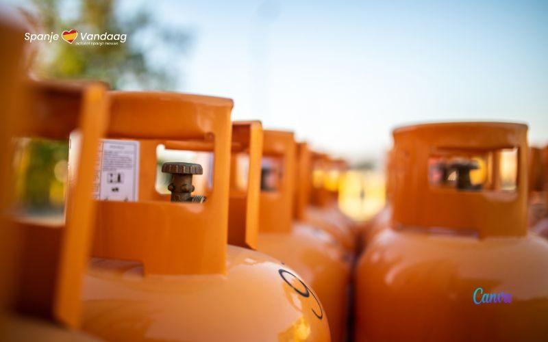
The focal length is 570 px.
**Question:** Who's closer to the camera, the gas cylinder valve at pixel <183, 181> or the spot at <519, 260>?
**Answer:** the gas cylinder valve at pixel <183, 181>

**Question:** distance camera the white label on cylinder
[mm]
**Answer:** 698 mm

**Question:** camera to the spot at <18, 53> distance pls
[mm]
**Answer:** 439 mm

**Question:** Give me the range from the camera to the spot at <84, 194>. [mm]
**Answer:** 479 mm

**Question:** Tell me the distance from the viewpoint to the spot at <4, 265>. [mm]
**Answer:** 454 mm

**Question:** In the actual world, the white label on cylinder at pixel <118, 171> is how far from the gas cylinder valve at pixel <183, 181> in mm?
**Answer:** 83 mm

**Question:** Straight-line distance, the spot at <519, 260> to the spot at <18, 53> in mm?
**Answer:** 710 mm

